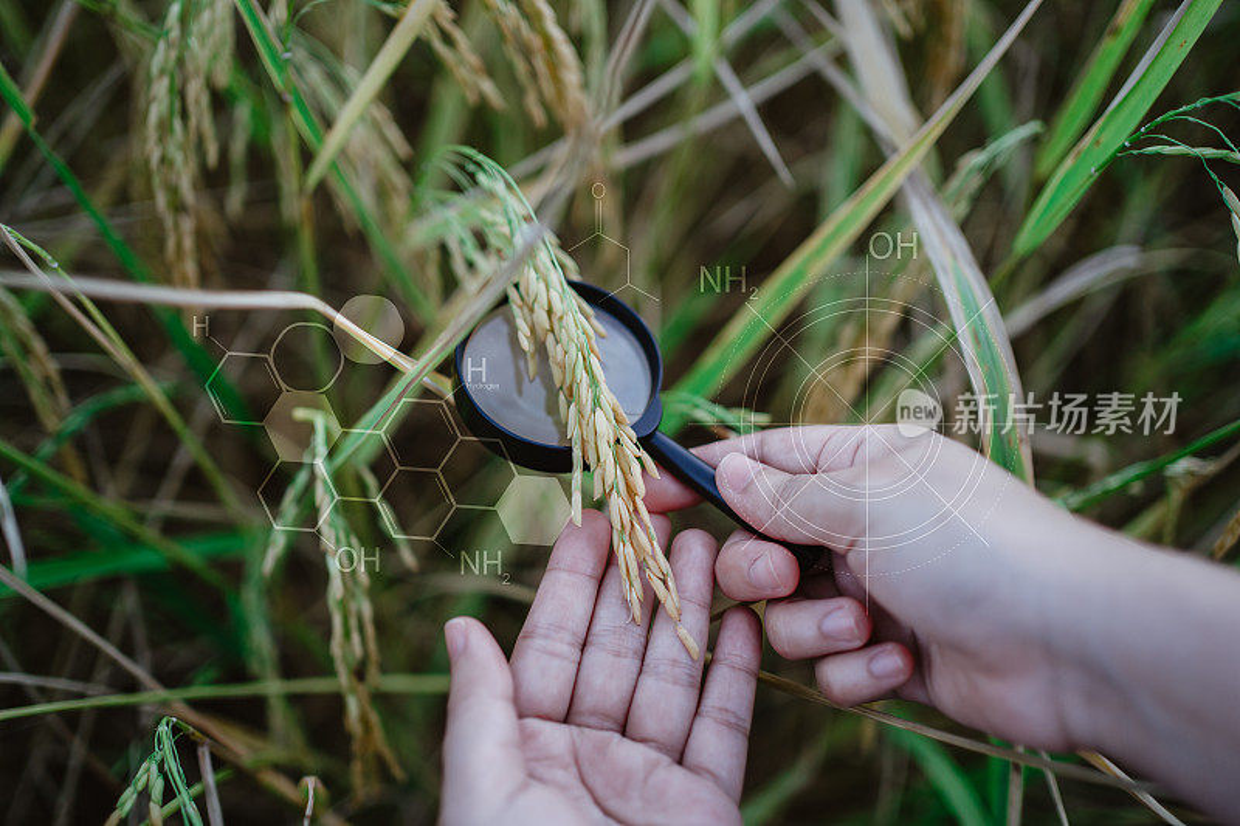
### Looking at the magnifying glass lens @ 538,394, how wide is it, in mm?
approximately 64 mm

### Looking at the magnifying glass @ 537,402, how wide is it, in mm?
approximately 62 mm

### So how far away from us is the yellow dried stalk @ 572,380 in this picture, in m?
approximately 0.246 m

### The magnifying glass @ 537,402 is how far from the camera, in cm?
approximately 29.7 cm

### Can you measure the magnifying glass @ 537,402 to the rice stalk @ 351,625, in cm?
approximately 9.7 cm

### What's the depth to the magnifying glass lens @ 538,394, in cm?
approximately 29.7 cm

